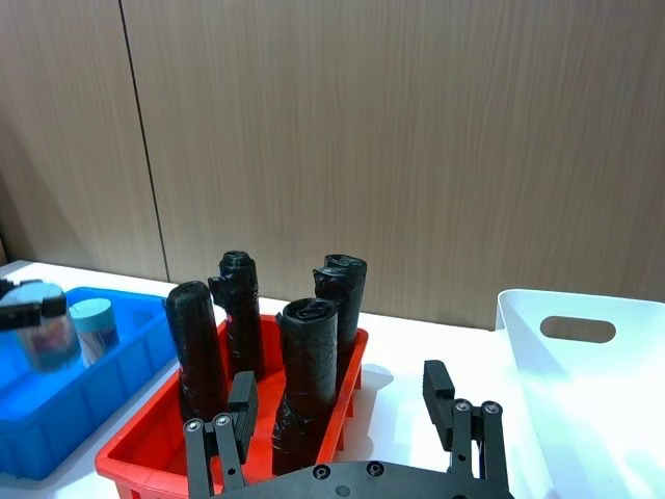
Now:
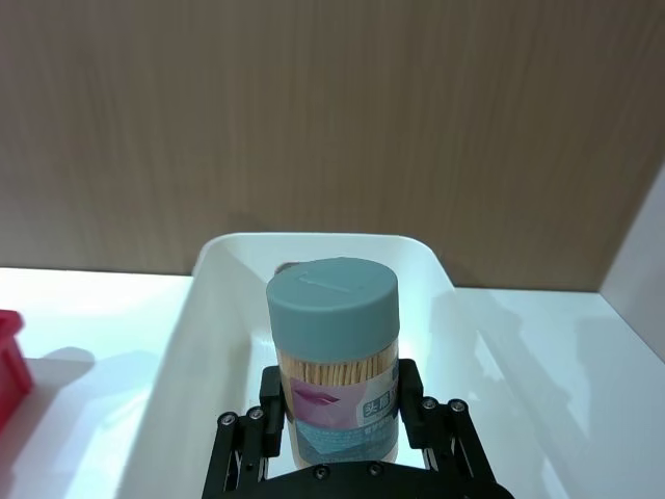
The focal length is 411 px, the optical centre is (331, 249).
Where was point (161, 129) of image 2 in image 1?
[445, 211]
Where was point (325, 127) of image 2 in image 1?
[579, 213]
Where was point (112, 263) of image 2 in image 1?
[381, 308]
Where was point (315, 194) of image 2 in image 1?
[562, 265]
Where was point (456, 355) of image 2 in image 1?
out of view
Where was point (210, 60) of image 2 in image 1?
[493, 165]
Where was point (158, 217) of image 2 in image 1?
[426, 275]
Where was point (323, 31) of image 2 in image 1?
[588, 144]
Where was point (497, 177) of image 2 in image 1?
out of view
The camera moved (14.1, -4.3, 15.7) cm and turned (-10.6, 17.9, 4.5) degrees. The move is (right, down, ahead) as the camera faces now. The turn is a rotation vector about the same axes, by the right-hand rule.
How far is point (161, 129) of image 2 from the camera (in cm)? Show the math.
Same point in image 1: (445, 211)
Lens distortion: small
Corrected for the turn = (445, 211) rotated by (10.6, -17.9, -4.5) degrees = (309, 130)
Parallax in x = 309 − 161 = 148 px
Pixels from centre = 309 − 331 = -22 px
Depth = (focal length × move right − pixels from centre × move ahead) / parallax = (411 × 14.1 − (-22) × 15.7) / 148 = (5795.1 − (-345.4)) / 148 = 6140.5 / 148 = 41.5 cm
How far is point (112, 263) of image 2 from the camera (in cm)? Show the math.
Same point in image 1: (381, 308)
Lens distortion: small
Corrected for the turn = (381, 308) rotated by (10.6, -17.9, -4.5) degrees = (253, 232)
Parallax in x = 253 − 112 = 141 px
Pixels from centre = 253 − 331 = -78 px
Depth = (focal length × move right − pixels from centre × move ahead) / parallax = (411 × 14.1 − (-78) × 15.7) / 141 = (5795.1 − (-1224.6)) / 141 = 7019.7 / 141 = 49.8 cm
